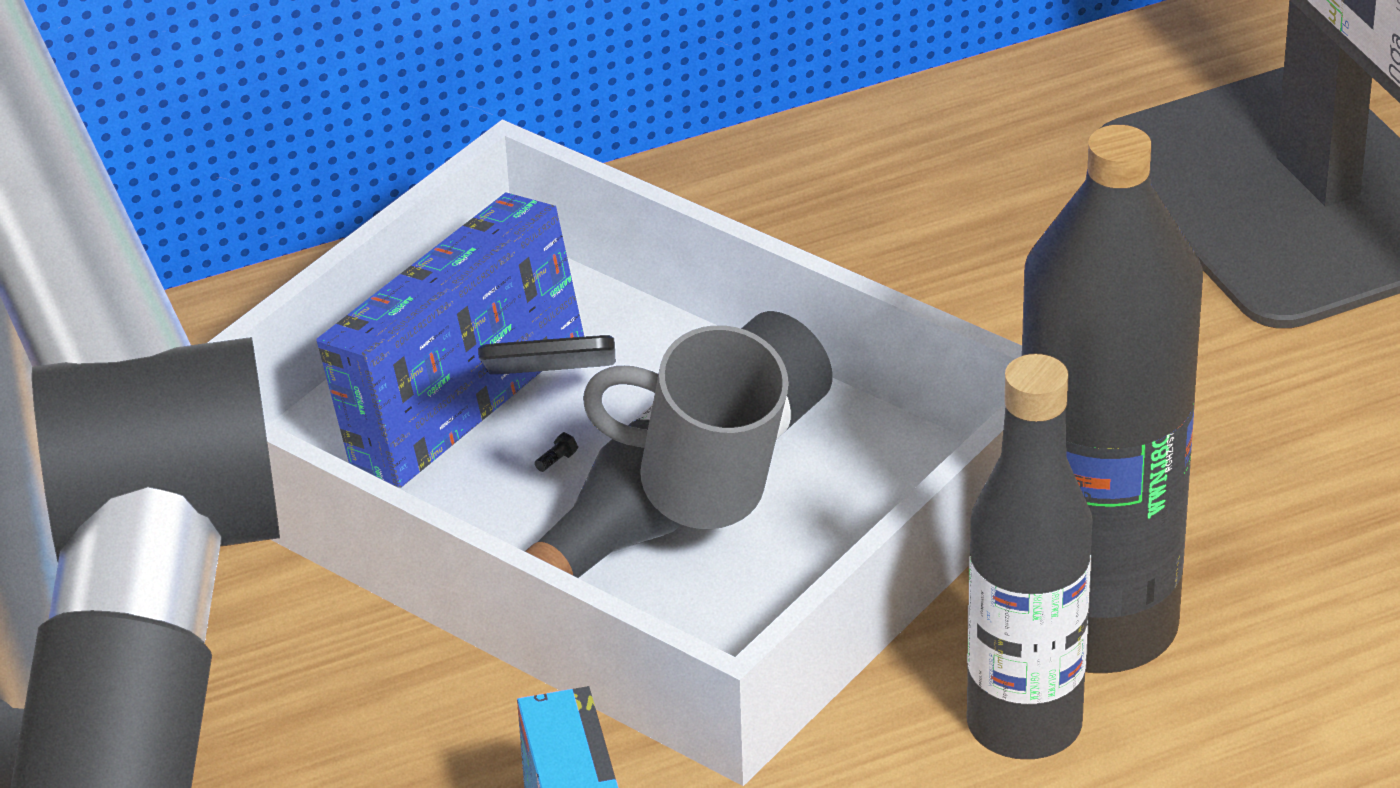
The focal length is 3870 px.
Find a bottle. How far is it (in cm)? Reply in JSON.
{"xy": [1029, 577], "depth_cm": 189.8}
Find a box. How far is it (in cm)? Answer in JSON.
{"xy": [435, 333], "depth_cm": 213.3}
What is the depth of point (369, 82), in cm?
240.6
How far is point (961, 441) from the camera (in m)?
2.168
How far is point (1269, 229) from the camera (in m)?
2.297
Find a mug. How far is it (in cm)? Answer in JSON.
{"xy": [691, 451], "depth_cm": 199.8}
